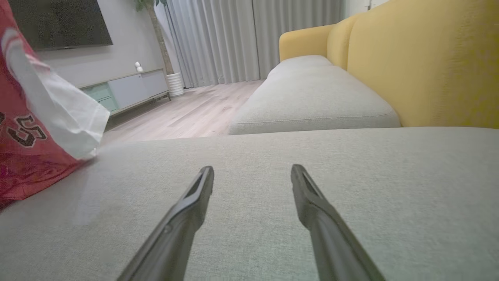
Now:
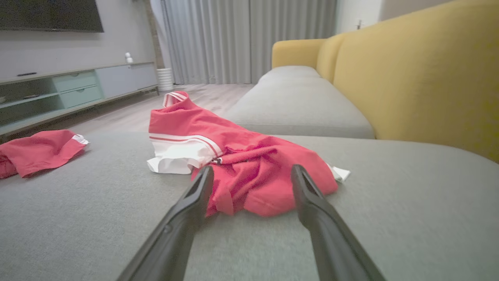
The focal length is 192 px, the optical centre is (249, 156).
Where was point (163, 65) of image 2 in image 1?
[172, 71]
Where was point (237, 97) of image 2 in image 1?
[247, 94]
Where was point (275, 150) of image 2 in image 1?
moved
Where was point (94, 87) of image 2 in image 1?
[108, 99]
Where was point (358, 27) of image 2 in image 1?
[369, 7]
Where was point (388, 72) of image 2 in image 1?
[410, 51]
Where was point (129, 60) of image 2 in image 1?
[139, 69]
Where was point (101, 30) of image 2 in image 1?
[110, 43]
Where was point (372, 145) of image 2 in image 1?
[402, 135]
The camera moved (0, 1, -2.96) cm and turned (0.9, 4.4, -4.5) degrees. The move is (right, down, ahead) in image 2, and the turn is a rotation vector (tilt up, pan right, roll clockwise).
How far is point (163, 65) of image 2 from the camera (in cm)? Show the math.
Same point in image 1: (172, 71)
Lens distortion: small
Without the rotation = (172, 71) rotated by (-0.9, -4.4, 4.5) degrees = (162, 65)
Parallax in x = 162 - 163 = -1 px, too small to triangulate
Depth by eye: about 342.7 cm
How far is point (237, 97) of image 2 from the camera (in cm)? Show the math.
Same point in image 1: (247, 94)
Lens distortion: small
Without the rotation = (247, 94) rotated by (-0.9, -4.4, 4.5) degrees = (237, 97)
Parallax in x = 237 - 237 = 0 px, too small to triangulate
Depth by eye: about 267.8 cm
